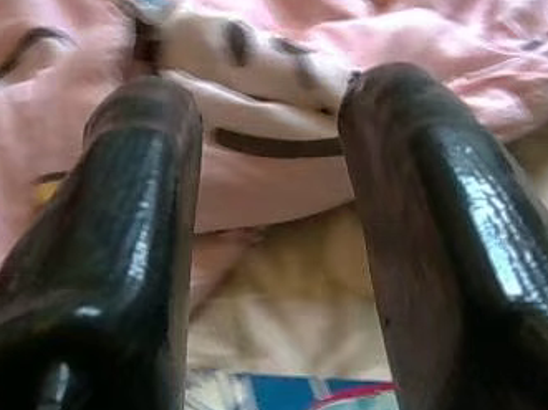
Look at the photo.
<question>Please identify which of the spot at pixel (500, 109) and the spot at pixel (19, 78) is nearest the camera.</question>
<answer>The spot at pixel (500, 109).</answer>
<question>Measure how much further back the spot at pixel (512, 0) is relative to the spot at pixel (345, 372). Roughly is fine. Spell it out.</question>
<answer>Eight centimetres.</answer>
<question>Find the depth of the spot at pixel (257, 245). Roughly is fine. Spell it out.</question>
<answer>Thirty-six centimetres.</answer>
